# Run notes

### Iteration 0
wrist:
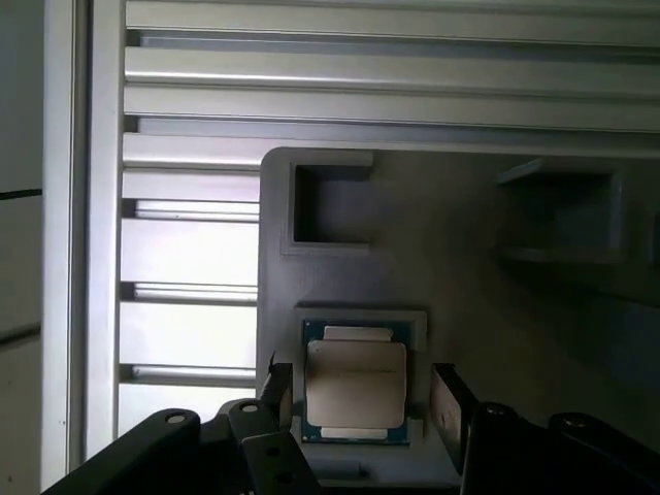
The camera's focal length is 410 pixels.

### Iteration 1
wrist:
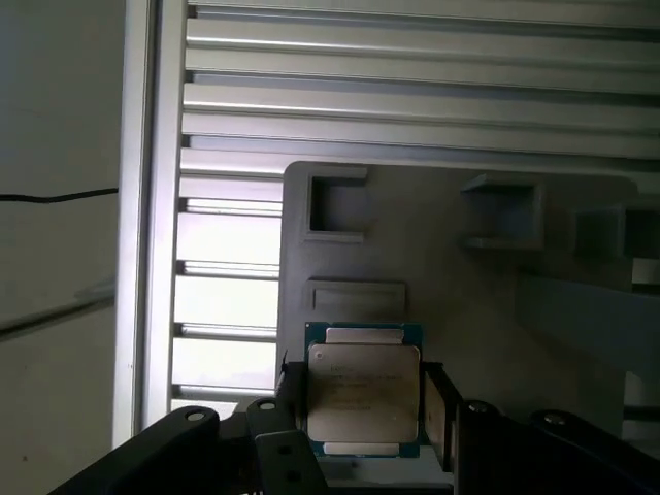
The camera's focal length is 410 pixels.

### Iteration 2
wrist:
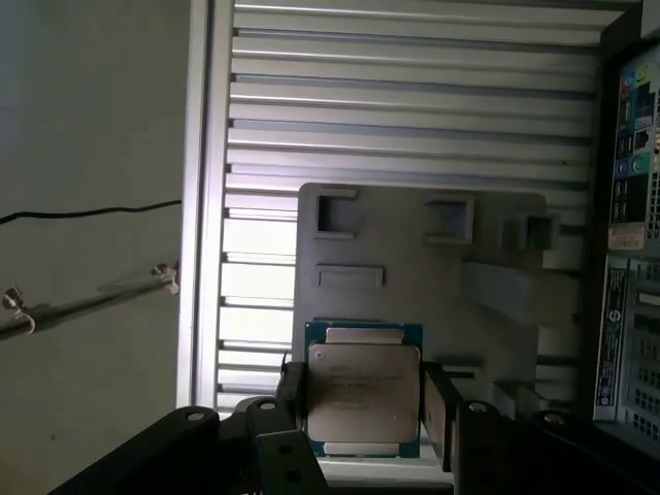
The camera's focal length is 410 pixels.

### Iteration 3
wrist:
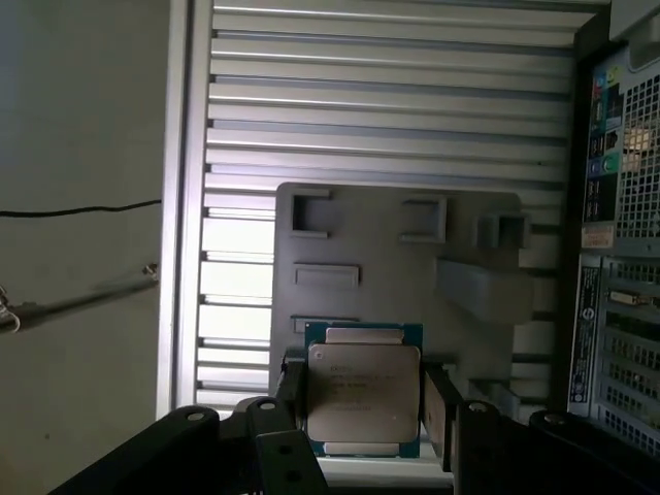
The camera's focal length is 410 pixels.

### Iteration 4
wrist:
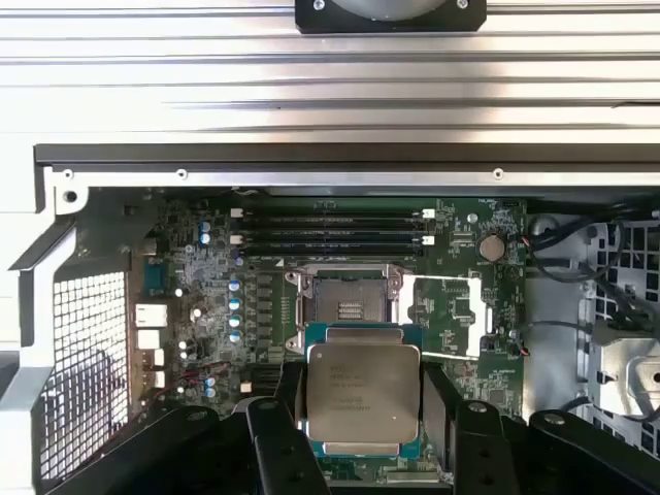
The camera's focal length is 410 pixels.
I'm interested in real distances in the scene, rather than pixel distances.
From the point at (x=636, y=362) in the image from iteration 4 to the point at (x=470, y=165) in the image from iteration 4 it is 181 mm.
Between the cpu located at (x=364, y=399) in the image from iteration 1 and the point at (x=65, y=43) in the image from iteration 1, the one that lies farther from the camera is the point at (x=65, y=43) in the image from iteration 1.
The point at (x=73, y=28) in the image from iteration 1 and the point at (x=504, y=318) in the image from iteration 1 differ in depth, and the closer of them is the point at (x=504, y=318) in the image from iteration 1.
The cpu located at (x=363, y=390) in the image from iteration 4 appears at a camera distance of 155 mm.
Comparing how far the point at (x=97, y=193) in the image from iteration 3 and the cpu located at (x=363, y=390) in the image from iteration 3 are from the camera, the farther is the point at (x=97, y=193) in the image from iteration 3.
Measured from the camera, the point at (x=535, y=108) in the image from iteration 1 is 252 mm away.
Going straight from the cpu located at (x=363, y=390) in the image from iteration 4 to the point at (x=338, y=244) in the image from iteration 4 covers 181 mm.
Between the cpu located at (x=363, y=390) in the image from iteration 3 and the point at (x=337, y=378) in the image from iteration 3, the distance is 11 mm.
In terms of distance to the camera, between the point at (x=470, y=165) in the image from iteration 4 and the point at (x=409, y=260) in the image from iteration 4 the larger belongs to the point at (x=409, y=260) in the image from iteration 4.
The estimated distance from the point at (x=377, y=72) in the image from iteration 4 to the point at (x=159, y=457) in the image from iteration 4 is 156 mm.
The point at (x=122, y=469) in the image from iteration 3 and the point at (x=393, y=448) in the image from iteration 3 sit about 105 mm from each other.
